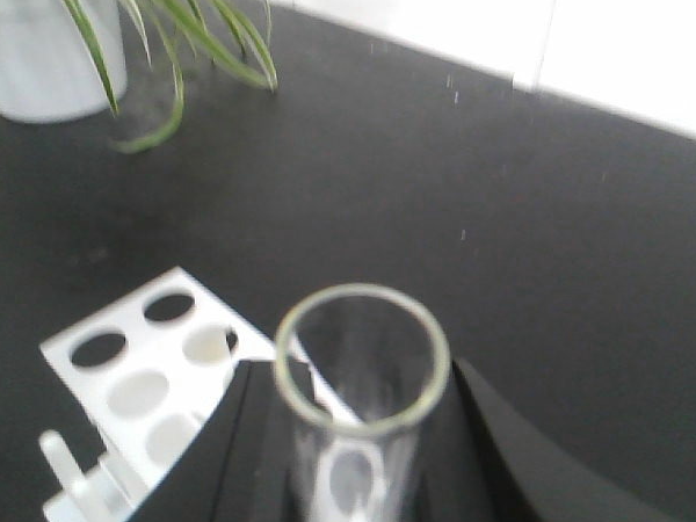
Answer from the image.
Of the spot at (36, 365) and the spot at (152, 95), which sits deeper in the scene?
The spot at (152, 95)
The spot at (247, 339) and the spot at (683, 44): how much farther off is the second one? (Unit: m) No need to be exact.
About 0.29 m
What's the depth of the spot at (480, 84) in this frame? (Unit: m) No need to be exact.
About 0.67 m
The spot at (247, 339) from the spot at (81, 200), distance? (Unit: m) No need to be exact.
About 0.32 m
i need the depth for the spot at (340, 494)
(Unit: m) No need to be exact.
About 0.09 m
Tell me the distance from the viewpoint to the spot at (81, 200). (Unit: m) No need to be exact.
About 0.50 m
Distance of the spot at (152, 95) relative to the spot at (36, 365)? (Unit: m) No need to be exact.
About 0.39 m
how far is the spot at (480, 84) from the spot at (683, 44) in real life
(Unit: m) No need to be exact.
About 0.21 m
